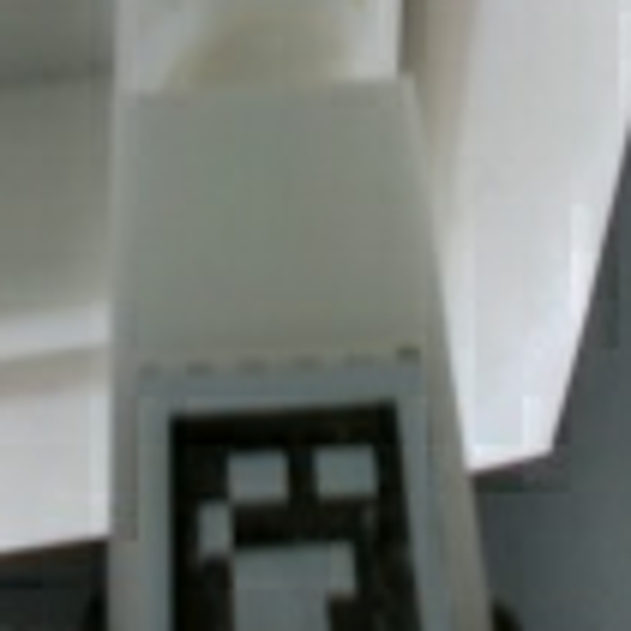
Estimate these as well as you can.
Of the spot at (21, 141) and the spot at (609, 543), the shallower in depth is the spot at (21, 141).
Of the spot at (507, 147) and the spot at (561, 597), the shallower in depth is the spot at (507, 147).
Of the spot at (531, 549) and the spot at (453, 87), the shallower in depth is the spot at (453, 87).
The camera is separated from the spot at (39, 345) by 12.4 cm.
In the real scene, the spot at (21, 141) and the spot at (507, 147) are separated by 6.7 cm, point to point.
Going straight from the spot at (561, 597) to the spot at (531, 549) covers 1.6 cm.
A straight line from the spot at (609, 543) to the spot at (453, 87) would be 12.6 cm long.
